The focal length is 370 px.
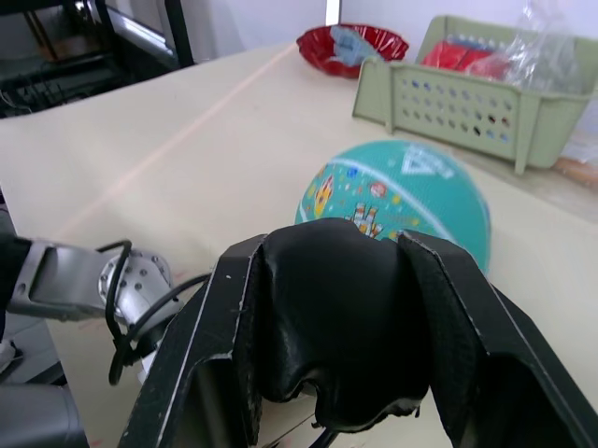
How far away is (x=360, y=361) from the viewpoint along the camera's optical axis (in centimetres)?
6.7

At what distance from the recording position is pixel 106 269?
0.991 ft

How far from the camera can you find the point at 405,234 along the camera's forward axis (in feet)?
0.294

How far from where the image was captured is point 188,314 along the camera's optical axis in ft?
0.205

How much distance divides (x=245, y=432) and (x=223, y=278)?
2.7 cm

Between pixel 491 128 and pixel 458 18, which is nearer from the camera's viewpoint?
pixel 491 128

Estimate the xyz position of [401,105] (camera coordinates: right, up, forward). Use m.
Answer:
(0.161, 0.176, 0.556)

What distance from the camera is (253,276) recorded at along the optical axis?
0.238 ft

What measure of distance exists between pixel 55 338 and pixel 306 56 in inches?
25.86

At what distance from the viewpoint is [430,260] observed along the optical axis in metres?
0.073

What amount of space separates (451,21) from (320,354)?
2.497 feet

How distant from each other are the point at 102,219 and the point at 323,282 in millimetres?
469

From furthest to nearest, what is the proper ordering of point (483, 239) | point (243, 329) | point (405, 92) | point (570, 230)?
point (405, 92) > point (570, 230) > point (483, 239) > point (243, 329)

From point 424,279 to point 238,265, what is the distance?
0.126 feet

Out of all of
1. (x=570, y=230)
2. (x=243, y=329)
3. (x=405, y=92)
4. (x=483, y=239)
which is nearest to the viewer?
(x=243, y=329)

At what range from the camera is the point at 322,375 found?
0.066 m

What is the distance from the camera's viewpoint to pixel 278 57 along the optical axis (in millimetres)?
816

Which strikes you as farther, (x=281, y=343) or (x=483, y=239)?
(x=483, y=239)

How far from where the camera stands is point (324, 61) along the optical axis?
2.382ft

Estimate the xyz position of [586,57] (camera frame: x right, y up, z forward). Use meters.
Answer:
(0.408, 0.229, 0.502)

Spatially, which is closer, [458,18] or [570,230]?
[570,230]

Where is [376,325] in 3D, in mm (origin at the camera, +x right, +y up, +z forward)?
(15, -20, 71)

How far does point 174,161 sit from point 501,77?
0.483 meters
